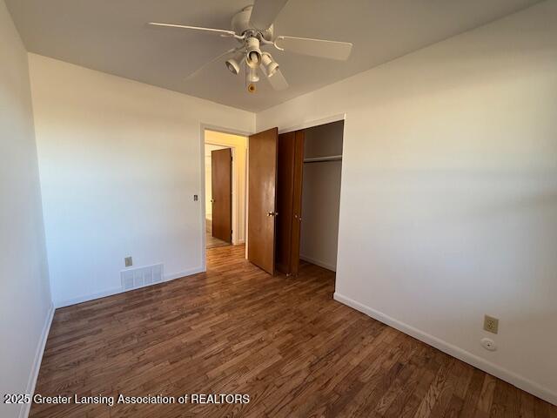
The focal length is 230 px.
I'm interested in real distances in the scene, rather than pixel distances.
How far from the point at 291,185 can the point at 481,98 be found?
2036 mm

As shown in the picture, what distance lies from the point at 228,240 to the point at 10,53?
12.7 ft

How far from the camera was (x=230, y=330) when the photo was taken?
6.75ft

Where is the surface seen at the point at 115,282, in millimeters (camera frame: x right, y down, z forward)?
(-1912, 862, 2641)

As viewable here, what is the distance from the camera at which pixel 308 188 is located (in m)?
3.86

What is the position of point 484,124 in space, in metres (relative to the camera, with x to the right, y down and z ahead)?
(1.45, -0.60, 1.59)

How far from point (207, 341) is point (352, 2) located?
2.66 metres

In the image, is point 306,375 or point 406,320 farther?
point 406,320

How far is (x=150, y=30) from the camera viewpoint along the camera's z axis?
1678 millimetres

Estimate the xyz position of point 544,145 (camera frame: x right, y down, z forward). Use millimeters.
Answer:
(1636, -388, 1387)

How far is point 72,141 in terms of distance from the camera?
89.3 inches

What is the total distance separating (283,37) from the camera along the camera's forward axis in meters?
1.30

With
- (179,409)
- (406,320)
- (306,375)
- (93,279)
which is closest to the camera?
(179,409)

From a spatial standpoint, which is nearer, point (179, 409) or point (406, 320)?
point (179, 409)

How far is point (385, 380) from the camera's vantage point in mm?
1583

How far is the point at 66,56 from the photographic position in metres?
2.05

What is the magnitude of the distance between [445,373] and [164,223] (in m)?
3.15

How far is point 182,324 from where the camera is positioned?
84.0 inches

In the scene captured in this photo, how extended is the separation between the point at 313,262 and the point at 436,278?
2.12 m

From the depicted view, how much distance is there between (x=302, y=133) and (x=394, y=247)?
5.85 ft

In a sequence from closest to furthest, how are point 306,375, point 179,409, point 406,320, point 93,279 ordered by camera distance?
1. point 179,409
2. point 306,375
3. point 406,320
4. point 93,279

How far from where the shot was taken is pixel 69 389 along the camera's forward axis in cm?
145

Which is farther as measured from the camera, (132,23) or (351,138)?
(351,138)
